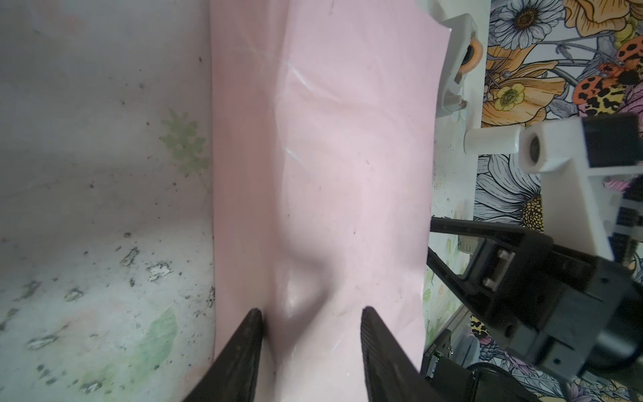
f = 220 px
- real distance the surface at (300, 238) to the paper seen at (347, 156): 0.039 meters
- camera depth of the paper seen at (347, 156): 0.101 meters
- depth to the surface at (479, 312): 0.152 meters
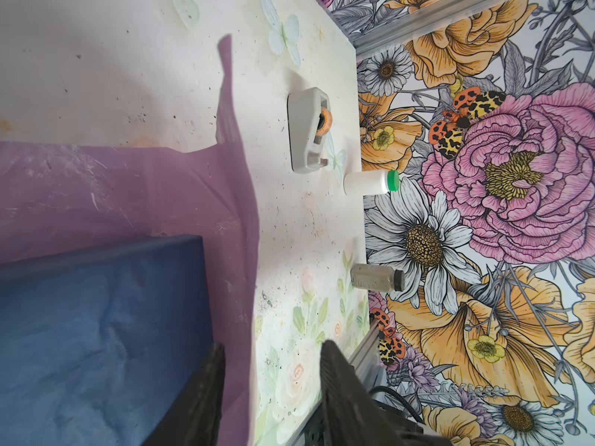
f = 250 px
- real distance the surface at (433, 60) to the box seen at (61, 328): 0.810 meters
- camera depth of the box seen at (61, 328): 0.108 meters
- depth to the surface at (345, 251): 0.579 meters
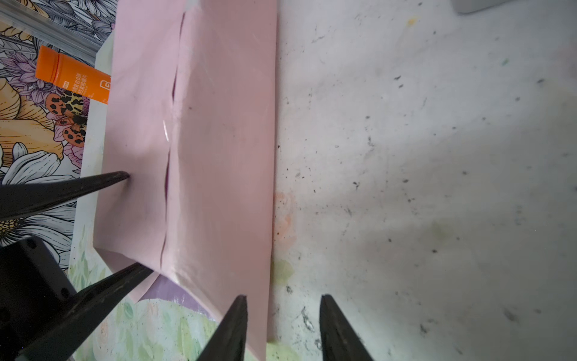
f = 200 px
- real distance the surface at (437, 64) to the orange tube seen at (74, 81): 0.528 meters
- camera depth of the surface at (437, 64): 0.110 meters
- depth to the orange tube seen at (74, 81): 0.356 meters
